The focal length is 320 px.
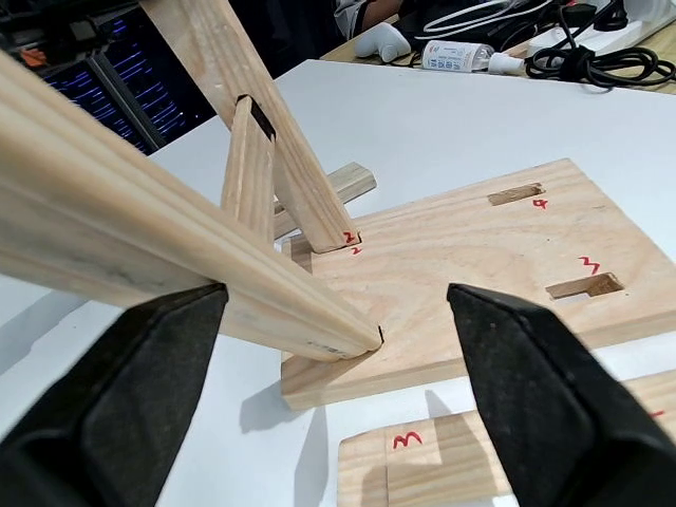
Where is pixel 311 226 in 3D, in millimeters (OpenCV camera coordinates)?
(-20, -34, 238)

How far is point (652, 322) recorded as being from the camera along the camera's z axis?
0.519ft

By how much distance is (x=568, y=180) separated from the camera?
8.47 inches

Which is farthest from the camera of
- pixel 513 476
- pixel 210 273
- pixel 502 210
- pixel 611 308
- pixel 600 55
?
pixel 600 55

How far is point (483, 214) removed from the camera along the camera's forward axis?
21.7cm

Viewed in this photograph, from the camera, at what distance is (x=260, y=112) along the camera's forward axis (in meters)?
0.190

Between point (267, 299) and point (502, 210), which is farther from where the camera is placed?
point (502, 210)

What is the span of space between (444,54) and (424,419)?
0.490 metres

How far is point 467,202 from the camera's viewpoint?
0.752ft

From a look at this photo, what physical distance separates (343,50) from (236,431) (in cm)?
75.2

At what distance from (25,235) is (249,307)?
5.9 centimetres

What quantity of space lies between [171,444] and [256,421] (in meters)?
0.152

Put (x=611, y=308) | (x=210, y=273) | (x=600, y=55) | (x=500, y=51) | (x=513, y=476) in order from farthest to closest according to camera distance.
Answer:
(x=500, y=51)
(x=600, y=55)
(x=611, y=308)
(x=210, y=273)
(x=513, y=476)

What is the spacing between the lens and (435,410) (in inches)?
7.09

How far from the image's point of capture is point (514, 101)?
36.4cm

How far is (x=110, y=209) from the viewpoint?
0.066 meters

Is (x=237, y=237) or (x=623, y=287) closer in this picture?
(x=237, y=237)

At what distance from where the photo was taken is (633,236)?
176 millimetres

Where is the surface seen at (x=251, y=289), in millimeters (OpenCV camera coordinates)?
(-27, 5, 100)

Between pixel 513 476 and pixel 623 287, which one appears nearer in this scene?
pixel 513 476

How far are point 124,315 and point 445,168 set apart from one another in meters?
0.322

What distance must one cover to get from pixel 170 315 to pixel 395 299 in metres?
0.147

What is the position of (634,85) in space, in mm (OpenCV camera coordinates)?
(310, -196, 329)
